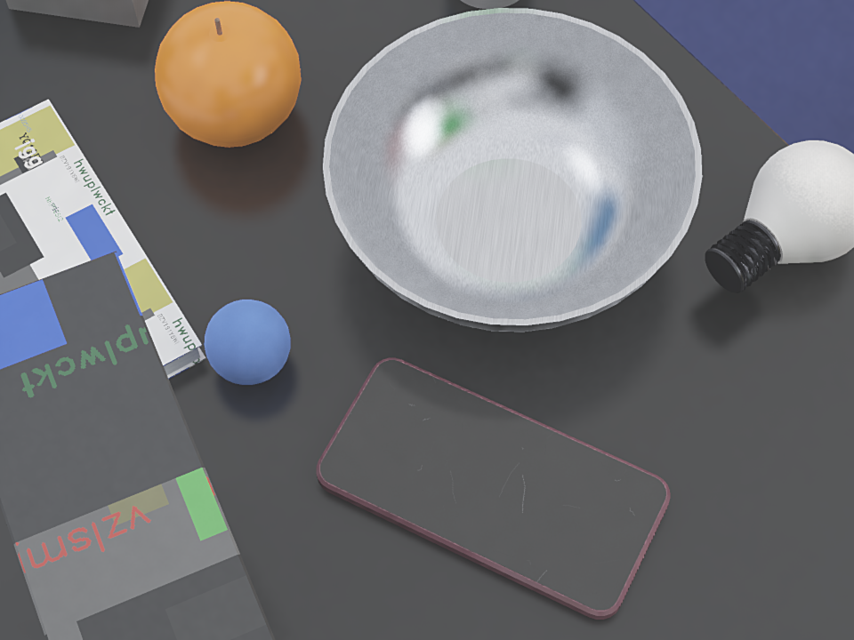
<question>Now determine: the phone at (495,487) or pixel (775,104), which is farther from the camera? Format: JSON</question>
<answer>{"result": "pixel (775,104)"}</answer>
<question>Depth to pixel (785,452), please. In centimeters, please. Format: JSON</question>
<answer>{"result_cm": 75.8}</answer>
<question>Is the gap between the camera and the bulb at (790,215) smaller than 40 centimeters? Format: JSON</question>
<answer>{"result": false}</answer>
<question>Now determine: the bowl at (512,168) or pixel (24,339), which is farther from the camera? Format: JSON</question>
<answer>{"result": "bowl at (512,168)"}</answer>
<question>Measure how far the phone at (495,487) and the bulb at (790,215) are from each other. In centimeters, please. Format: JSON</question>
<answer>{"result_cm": 18.6}</answer>
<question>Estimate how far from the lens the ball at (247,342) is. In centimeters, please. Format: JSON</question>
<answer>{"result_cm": 74.7}</answer>
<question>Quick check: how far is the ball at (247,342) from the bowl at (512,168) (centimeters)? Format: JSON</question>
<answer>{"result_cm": 17.2}</answer>
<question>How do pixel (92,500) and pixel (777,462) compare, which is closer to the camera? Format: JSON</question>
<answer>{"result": "pixel (92,500)"}</answer>
